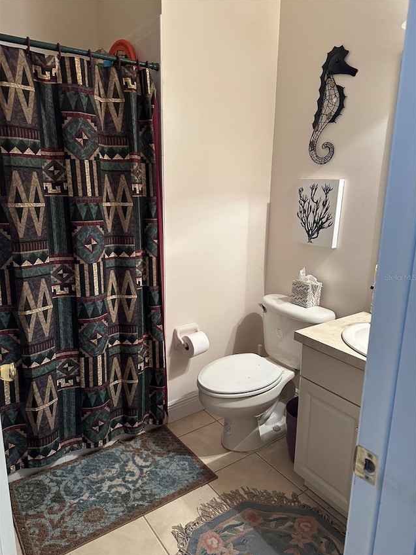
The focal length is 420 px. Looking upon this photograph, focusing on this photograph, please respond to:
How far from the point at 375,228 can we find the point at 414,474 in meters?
1.54

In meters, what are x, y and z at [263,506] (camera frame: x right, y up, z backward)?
(0.24, -0.99, -1.80)

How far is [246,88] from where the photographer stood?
2.27 meters

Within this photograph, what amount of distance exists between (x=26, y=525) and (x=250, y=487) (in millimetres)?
960

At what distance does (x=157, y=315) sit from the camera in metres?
2.11

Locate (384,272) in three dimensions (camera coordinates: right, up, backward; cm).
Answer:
(27, 1, -63)

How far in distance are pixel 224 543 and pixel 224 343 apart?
1118 mm

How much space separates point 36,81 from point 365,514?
1807 mm

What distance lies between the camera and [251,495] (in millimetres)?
1858

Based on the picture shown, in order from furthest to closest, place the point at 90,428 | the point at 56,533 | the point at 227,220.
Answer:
the point at 227,220 → the point at 90,428 → the point at 56,533

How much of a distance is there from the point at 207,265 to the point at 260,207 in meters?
0.50

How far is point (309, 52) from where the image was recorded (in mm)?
2170

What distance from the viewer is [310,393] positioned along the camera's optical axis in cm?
177

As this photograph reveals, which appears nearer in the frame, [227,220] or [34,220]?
[34,220]

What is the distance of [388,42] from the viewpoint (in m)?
1.81

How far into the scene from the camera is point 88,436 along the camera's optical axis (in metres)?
2.02

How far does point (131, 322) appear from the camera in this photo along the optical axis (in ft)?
6.73

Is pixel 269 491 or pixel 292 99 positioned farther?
pixel 292 99

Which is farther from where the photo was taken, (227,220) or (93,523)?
(227,220)

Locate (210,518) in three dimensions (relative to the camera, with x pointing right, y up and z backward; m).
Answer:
(0.01, -1.01, -1.74)

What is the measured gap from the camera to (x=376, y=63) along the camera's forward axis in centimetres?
187

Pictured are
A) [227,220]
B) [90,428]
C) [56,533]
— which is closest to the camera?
[56,533]

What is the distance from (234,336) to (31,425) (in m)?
1.24
